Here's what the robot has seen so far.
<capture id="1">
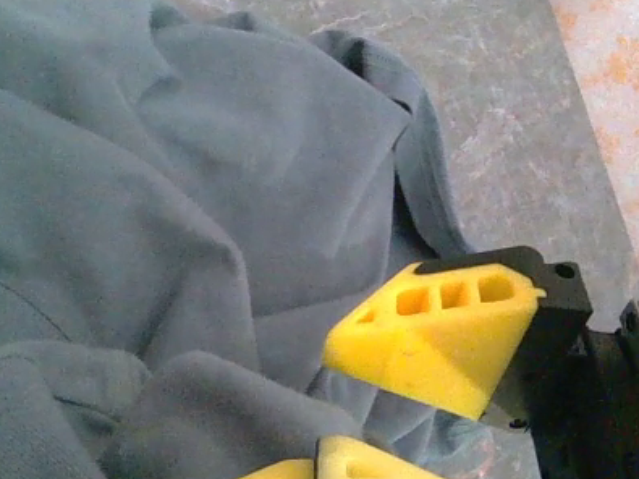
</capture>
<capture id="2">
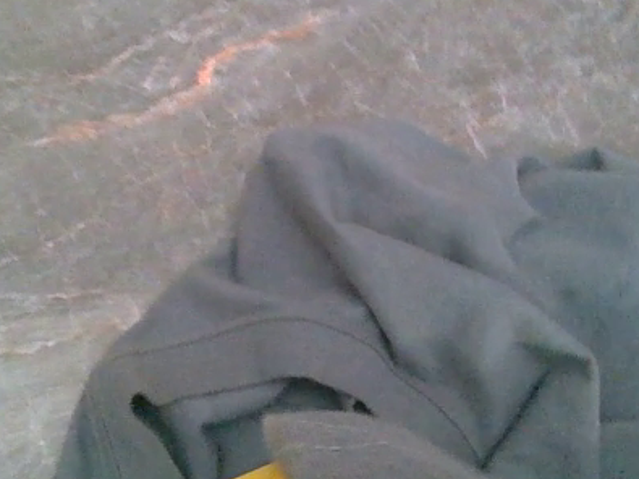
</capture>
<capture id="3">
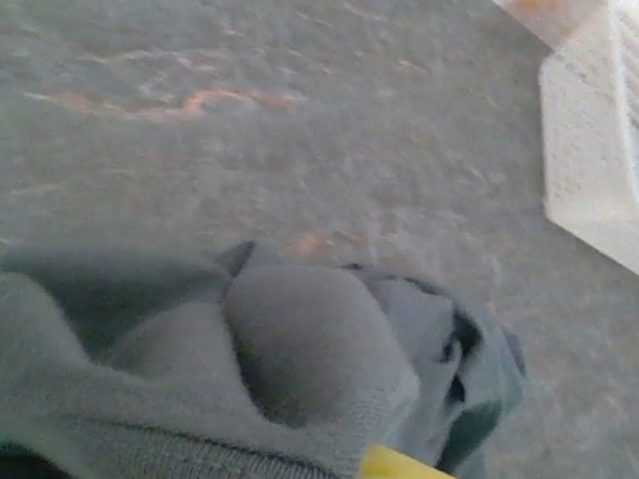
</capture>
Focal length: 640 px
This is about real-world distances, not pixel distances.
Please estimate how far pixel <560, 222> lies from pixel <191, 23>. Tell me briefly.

Roughly 15.9 inches.

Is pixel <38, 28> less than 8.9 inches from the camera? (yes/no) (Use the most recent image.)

no

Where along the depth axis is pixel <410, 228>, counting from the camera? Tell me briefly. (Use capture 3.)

19.2 inches from the camera.

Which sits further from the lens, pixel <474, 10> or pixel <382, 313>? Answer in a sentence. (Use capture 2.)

Pixel <474, 10> is deeper.

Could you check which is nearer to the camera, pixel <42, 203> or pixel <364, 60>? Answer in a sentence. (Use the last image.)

Pixel <42, 203> is nearer the lens.

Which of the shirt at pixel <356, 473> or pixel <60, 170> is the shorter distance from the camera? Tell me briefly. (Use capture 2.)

Going with the shirt at pixel <356, 473>.

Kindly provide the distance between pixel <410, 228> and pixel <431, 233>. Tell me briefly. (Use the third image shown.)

Approximately 0.9 inches.

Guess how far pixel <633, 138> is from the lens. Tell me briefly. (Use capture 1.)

26.3 inches, roughly.

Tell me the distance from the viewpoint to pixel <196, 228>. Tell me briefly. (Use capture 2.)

12.3 inches or so.

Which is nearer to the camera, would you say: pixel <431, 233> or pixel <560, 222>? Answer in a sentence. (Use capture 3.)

The nearer one is pixel <431, 233>.

